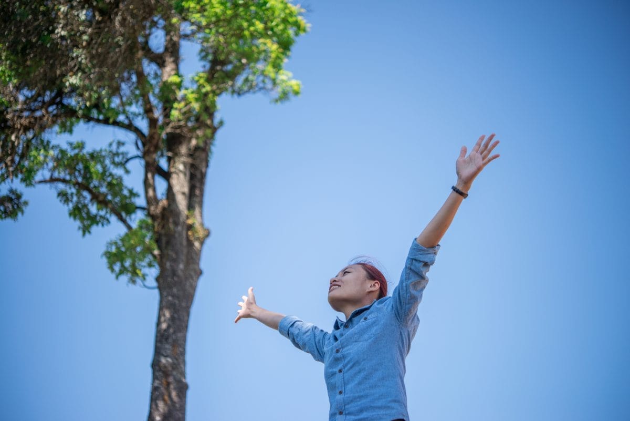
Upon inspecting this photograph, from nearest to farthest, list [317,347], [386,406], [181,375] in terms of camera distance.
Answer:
[386,406] < [317,347] < [181,375]

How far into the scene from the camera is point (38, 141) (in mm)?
7414

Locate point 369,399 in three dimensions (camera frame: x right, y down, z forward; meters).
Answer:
(0.23, 0.79, 2.60)

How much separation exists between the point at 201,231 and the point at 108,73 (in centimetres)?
215

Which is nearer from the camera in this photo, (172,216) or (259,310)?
(259,310)

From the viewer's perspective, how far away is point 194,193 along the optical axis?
8.05 meters

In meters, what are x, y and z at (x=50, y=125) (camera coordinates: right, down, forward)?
(-3.16, -1.02, 7.43)

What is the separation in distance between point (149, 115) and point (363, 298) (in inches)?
219

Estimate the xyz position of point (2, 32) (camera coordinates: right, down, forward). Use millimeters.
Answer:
(-3312, -1880, 6598)

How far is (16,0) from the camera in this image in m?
6.59

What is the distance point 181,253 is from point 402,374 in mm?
5017

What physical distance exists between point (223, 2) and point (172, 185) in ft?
7.68

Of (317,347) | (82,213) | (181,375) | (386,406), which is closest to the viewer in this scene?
(386,406)

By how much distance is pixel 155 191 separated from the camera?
7797 mm

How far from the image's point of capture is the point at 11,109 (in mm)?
7125

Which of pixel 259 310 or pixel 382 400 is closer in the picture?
pixel 382 400

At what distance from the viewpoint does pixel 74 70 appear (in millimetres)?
7086

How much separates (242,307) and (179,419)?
3358mm

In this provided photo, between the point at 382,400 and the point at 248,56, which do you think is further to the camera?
the point at 248,56

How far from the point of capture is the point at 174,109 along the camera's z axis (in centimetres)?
795

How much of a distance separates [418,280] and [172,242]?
5.15m

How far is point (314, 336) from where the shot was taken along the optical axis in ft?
10.4

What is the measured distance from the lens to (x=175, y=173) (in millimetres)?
7949
